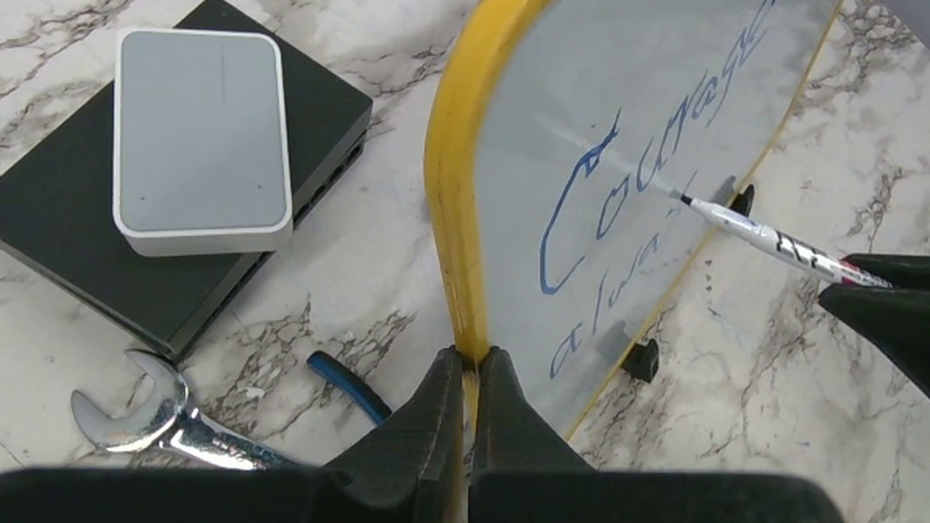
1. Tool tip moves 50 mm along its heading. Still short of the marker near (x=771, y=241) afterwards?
yep
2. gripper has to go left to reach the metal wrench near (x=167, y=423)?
yep
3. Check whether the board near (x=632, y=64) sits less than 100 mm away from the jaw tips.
yep
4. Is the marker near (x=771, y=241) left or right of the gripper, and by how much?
right by 113 mm
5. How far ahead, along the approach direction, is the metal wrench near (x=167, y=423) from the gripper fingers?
~54 mm
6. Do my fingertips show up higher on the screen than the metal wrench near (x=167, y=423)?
yep
